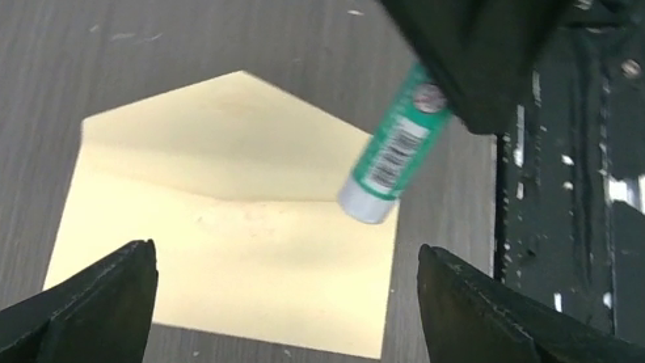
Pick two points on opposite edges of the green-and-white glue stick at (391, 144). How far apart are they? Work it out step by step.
Actual size ≈ 1.8 cm
Edge pixels: (374, 134), (421, 162)
Apparent size = √((421 - 374)² + (162 - 134)²) = 55 px
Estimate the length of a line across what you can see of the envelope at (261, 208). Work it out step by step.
Actual size ≈ 21.9 cm
Edge pixels: (73, 177), (395, 230)
Apparent size = √((395 - 73)² + (230 - 177)²) = 326 px
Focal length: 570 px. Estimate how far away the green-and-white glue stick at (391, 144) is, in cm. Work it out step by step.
Distance = focal length × actual size / apparent size = 570 × 1.8 / 55 = 18.7 cm
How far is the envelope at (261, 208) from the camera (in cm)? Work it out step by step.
Distance = focal length × actual size / apparent size = 570 × 21.9 / 326 = 38.3 cm
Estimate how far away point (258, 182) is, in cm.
36.7
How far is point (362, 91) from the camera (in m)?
0.379
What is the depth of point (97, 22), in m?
0.423
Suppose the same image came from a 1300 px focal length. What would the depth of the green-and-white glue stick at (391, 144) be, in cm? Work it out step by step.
Distance = focal length × actual size / apparent size = 1300 × 1.8 / 55 = 42.5 cm
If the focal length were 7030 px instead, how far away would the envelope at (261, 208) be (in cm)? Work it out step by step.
Distance = focal length × actual size / apparent size = 7030 × 21.9 / 326 = 472.3 cm
